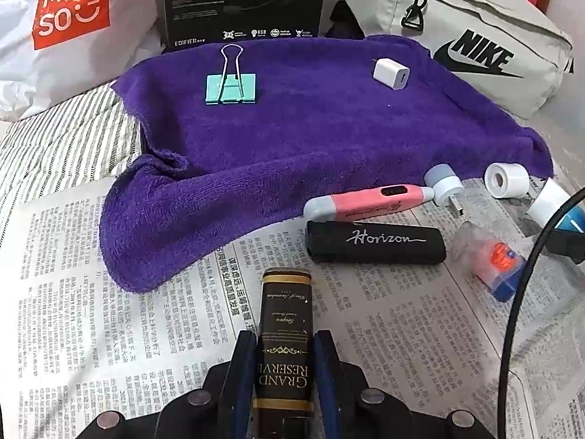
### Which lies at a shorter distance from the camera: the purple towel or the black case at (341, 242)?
The black case

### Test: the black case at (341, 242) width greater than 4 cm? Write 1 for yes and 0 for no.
0

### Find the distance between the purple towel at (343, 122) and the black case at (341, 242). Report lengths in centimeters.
12.4 cm

